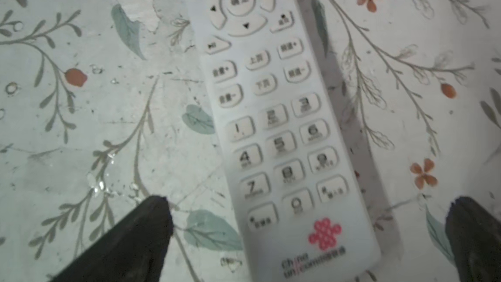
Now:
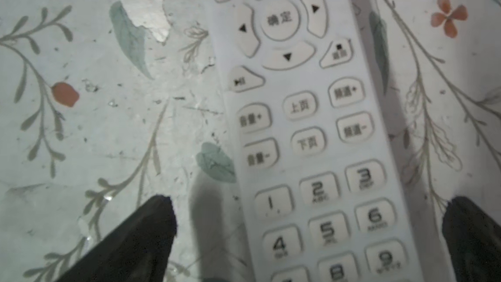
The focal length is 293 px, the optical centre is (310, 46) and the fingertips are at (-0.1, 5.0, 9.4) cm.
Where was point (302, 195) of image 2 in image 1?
[261, 122]
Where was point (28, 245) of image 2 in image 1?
[45, 199]
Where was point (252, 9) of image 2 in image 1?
out of view
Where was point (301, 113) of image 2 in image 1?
[257, 64]
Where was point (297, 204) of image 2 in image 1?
[257, 129]
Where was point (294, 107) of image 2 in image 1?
[252, 60]
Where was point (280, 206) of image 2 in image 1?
[244, 130]
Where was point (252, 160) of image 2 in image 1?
[222, 99]
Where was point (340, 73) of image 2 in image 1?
[285, 35]
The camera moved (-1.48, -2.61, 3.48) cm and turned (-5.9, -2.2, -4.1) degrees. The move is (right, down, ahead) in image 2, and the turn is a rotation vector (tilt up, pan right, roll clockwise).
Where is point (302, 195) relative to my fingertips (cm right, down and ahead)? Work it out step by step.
Match in image 1: (261, 122)
Lens distortion: small
Without the rotation = (261, 122) rotated by (5.9, 2.2, 4.1) degrees = (269, 87)
Parallax in y = 87 - 195 = -108 px
Pixels from centre = 87 - 46 = 41 px
Depth = (focal length · move down - pixels from centre · move ahead) / parallax = (293 · (-2.61) - 41 · 3.48) / (-108) = (-764.73 - 142.68) / (-108) = -907.41 / (-108) = 8.4 cm
Right of the camera ≈ -0.2 cm
Down from the camera ≈ 4.0 cm
From the fingertips = (right, down, depth) - fingertips = (-0.2, 4.0, 8.4) - (-0.1, 5.0, 9.4) = (-0.1, -1.0, -1.0) cm
Between the fingers? maybe
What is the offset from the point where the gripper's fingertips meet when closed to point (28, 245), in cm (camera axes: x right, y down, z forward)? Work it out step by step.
Match in image 1: (45, 199)
Lens distortion: small
Without the rotation = (45, 199) rotated by (5.9, 2.2, 4.1) degrees = (67, 141)
Parallax in y = 141 - 245 = -104 px
Pixels from centre = 141 - 46 = 95 px
Depth = (focal length · move down - pixels from centre · move ahead) / parallax = (293 · (-2.61) - 95 · 3.48) / (-104) = (-764.73 - 330.6) / (-104) = -1095.33 / (-104) = 10.5 cm
Right of the camera ≈ -10.2 cm
Down from the camera ≈ 6.7 cm
From the fingertips = (right, down, depth) - fingertips = (-10.2, 6.7, 10.5) - (-0.1, 5.0, 9.4) = (-10.1, 1.7, 1.1) cm
Between the fingers? no
